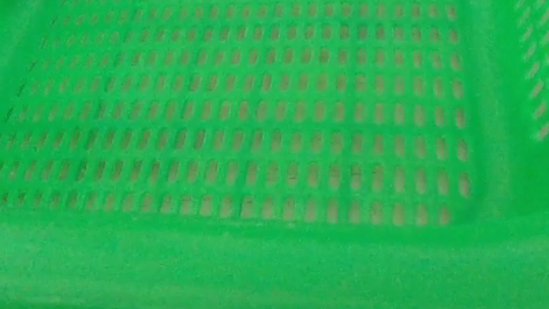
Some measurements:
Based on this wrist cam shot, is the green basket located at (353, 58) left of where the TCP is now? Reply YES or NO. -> NO
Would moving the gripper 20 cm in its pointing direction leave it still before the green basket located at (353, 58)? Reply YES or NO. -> NO
